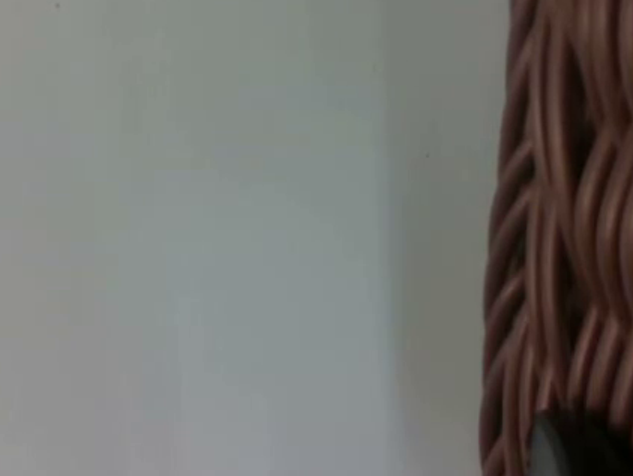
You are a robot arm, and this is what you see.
For the surface at (312, 340) and the surface at (72, 54), whose distance to the camera is larger?
The surface at (312, 340)
How far apart, point to point, are the white desk near (128, 207) and the surface at (140, 74) in centimetres?
3.6 cm
For the surface at (474, 287) and the surface at (101, 328), whose distance to the camera is larger?
The surface at (474, 287)
Check whether the distance from the camera to the white desk near (128, 207) is below 46 cm. Answer yes or no.
Yes
Estimate the camera's range to the surface at (24, 53). [centimetres]
22.8 cm
Is the surface at (201, 149) out past 10 cm from the camera? Answer yes or no.
Yes
Can you tell how far the surface at (140, 74) is from the camera in centimetres?
24.2 cm
